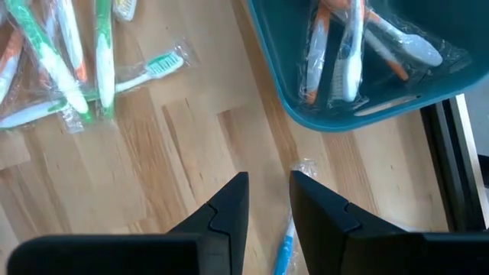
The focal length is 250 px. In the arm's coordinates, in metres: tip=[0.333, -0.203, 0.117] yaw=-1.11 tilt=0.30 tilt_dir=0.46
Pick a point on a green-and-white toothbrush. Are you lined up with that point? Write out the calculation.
Green-and-white toothbrush: at (50, 57)
Spot straight below the gripper: (260, 150)
Gap right in the image ≈ -0.173 m
Gap up in the image ≈ 0.078 m
Image right, in the arm's axes = (cos(yaw), sin(yaw)) = (cos(-1.11), sin(-1.11)) = (0.445, -0.896)
Image up, in the arm's axes = (-sin(yaw), cos(yaw)) = (0.896, 0.445)
Move = gap right × image right + gap up × image up = -0.173 × (0.445, -0.896) + 0.078 × (0.896, 0.445) = (-0.007, 0.190) m
New position = tip + move = (0.333, -0.203) + (-0.007, 0.190) = (0.326, -0.013) m
Distance to move = √((-0.007)² + 0.190²) = 0.190 m
Lined up (within 0.02 m)? 0.190 ≥ 0.02, so no
